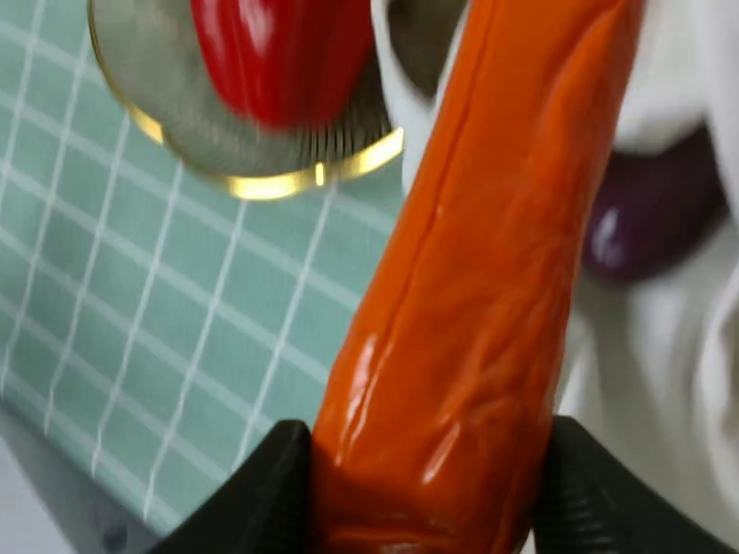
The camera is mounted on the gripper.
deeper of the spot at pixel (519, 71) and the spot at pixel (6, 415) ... the spot at pixel (6, 415)
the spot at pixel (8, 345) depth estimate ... 46.4 centimeters
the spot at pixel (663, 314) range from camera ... 26.8 centimeters
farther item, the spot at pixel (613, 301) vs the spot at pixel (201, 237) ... the spot at pixel (201, 237)
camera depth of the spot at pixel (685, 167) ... 24.1 centimeters
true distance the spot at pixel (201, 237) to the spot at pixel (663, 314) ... 23.6 centimeters
